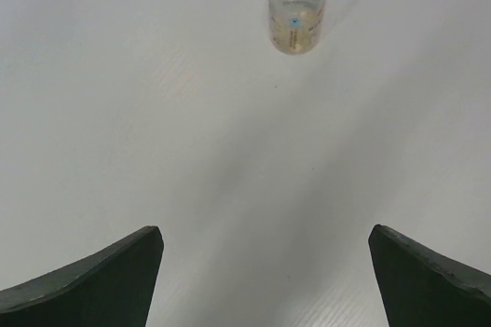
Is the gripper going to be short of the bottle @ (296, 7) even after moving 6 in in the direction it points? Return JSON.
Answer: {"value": true}
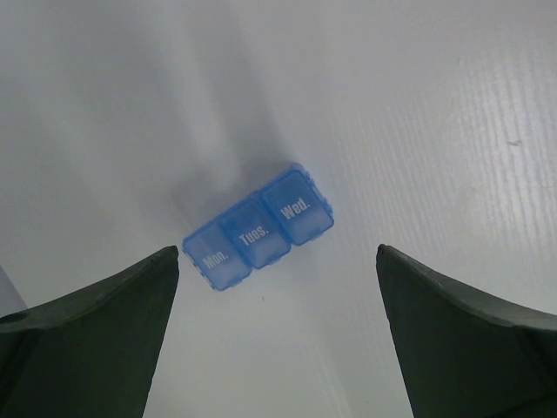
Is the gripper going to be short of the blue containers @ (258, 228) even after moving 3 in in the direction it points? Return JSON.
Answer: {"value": false}
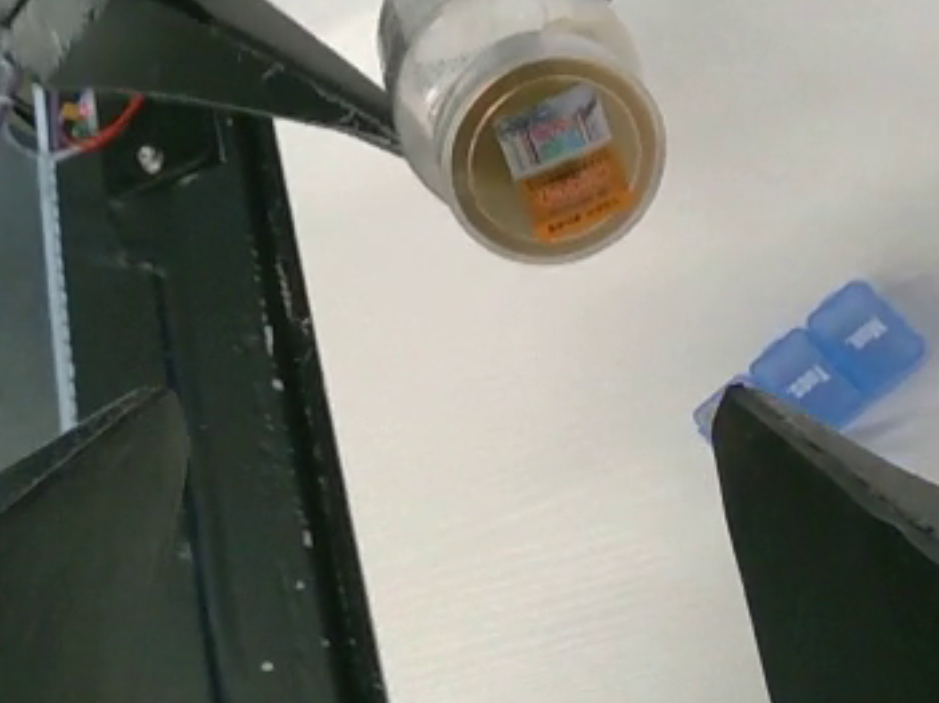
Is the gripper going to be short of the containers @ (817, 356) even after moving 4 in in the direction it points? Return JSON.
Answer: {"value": true}
